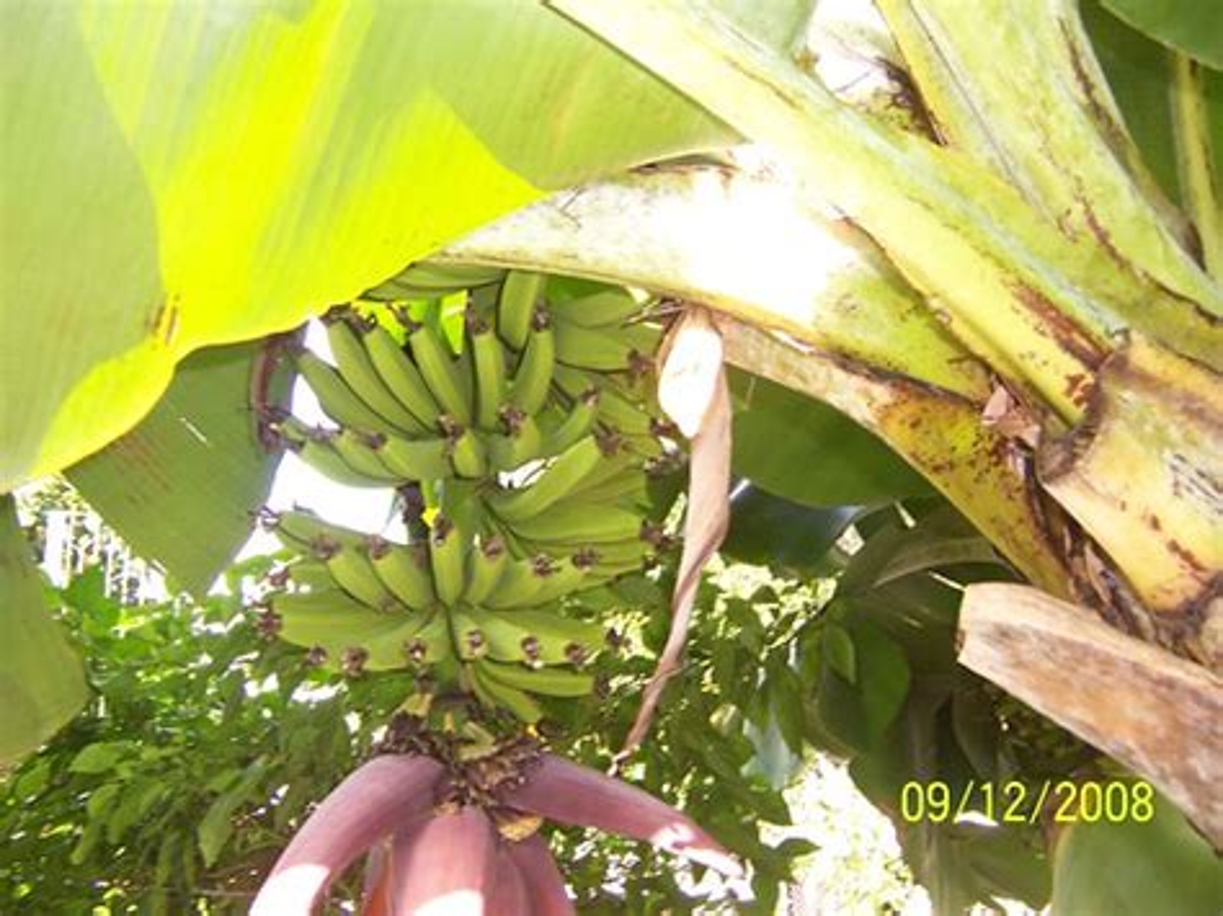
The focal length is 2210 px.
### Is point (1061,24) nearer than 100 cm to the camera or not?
No.

